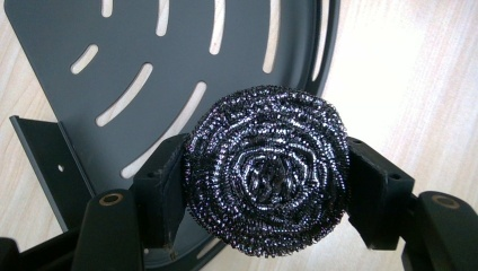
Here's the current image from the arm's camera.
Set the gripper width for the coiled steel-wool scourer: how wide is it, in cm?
Roughly 5.4 centimeters
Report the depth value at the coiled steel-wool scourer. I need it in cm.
Roughly 7.7 centimeters
